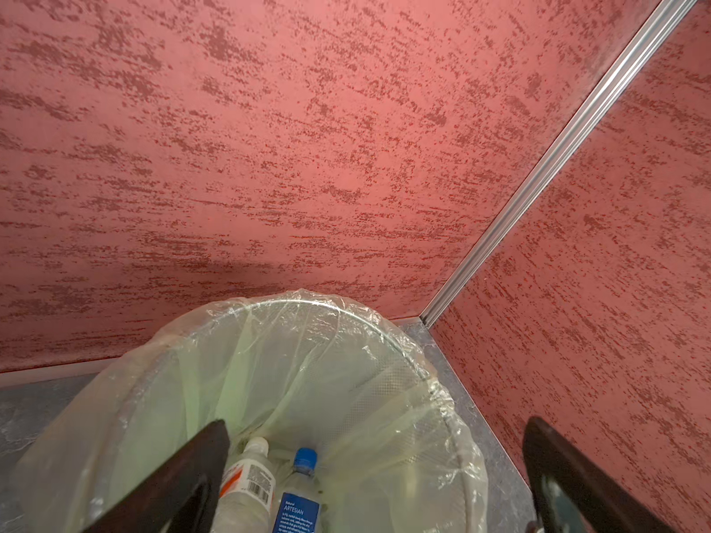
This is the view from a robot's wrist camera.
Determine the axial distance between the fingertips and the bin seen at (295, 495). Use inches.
Estimated 5.9 inches.
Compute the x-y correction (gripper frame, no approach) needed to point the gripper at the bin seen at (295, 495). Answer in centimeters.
You'd move 9.6 centimeters left and 31.7 centimeters down.
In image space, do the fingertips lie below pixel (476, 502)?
No.
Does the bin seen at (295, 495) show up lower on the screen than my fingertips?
Yes.
